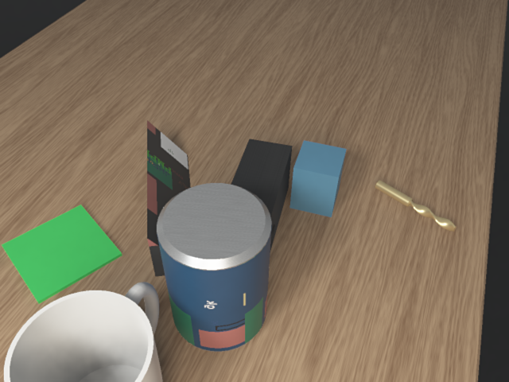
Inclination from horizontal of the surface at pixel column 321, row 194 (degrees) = 90°
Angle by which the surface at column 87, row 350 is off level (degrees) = 87°
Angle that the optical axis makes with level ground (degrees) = 45°
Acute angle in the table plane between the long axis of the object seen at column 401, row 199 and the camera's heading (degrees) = 47°
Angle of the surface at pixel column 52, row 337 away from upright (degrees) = 1°
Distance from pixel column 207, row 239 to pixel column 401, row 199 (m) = 0.24 metres
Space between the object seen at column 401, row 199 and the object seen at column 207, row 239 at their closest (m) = 0.17 metres
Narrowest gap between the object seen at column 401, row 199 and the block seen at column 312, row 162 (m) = 0.04 metres
